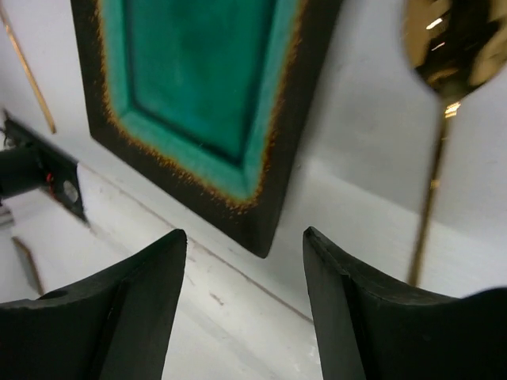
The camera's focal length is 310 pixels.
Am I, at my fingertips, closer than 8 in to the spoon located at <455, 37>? Yes
